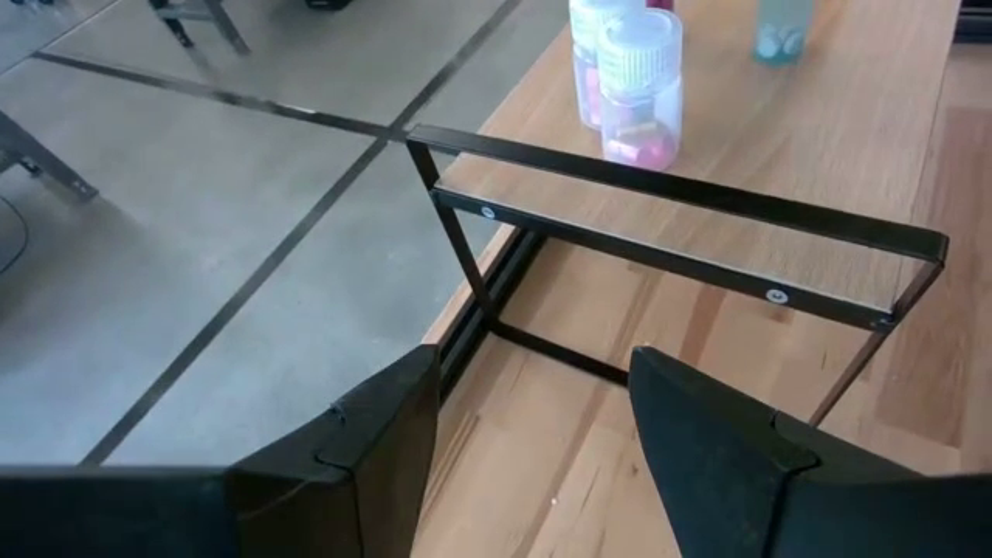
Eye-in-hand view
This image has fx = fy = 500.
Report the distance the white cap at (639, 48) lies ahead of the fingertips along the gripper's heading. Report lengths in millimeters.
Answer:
approx. 117 millimeters
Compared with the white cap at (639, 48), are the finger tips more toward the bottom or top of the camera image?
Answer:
bottom
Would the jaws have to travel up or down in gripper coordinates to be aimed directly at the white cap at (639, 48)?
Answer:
up
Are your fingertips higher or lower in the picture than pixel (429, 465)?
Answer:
higher
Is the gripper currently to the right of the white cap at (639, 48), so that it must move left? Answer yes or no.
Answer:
no
